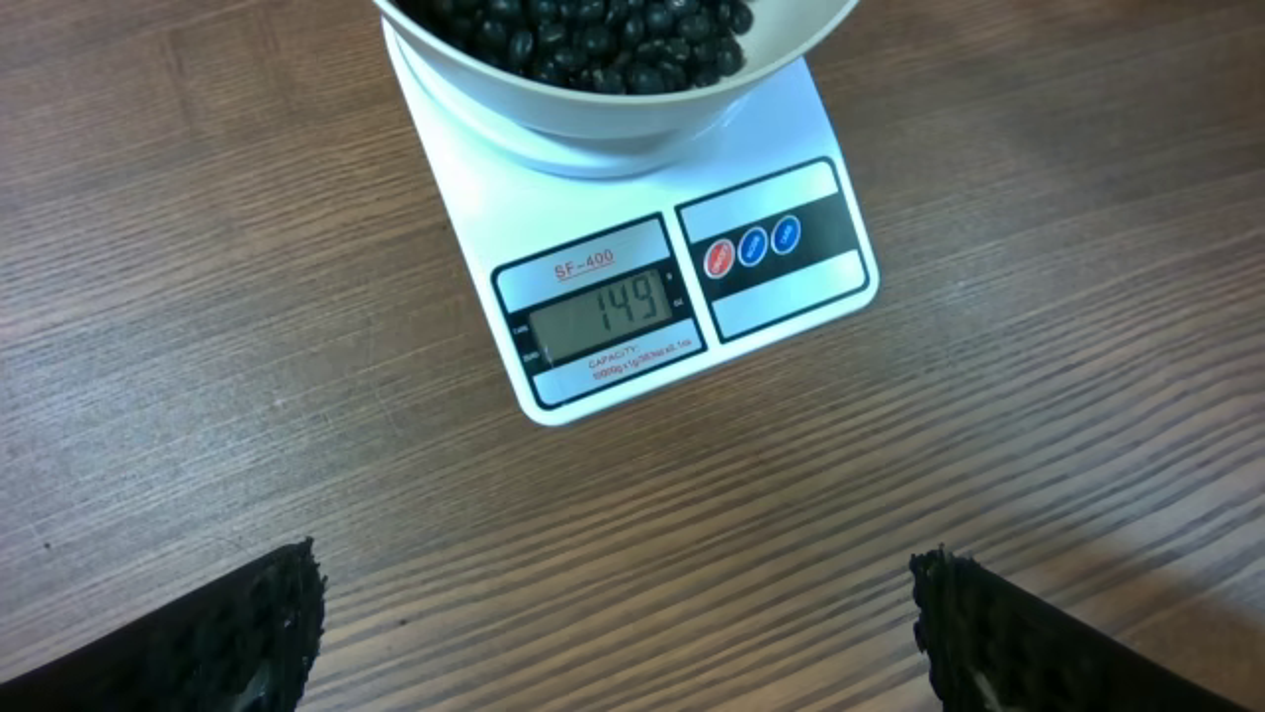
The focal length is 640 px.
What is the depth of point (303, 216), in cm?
24.5
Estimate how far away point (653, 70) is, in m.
0.21
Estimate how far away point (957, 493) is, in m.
0.28
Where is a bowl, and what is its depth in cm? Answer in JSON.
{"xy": [564, 111], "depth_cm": 16.9}
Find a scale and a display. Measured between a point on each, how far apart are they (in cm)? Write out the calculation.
Scale: pixel (669, 248), depth ≈ 24.2 cm
Display: pixel (621, 307), depth ≈ 24.0 cm
Offset across the image ≈ 2.9 cm
Depth offset = 24.2 - 24.0 = 0.2 cm
Total distance = √(offset across the image² + depth offset²) = √(2.9² + 0.2²) = 2.9 cm
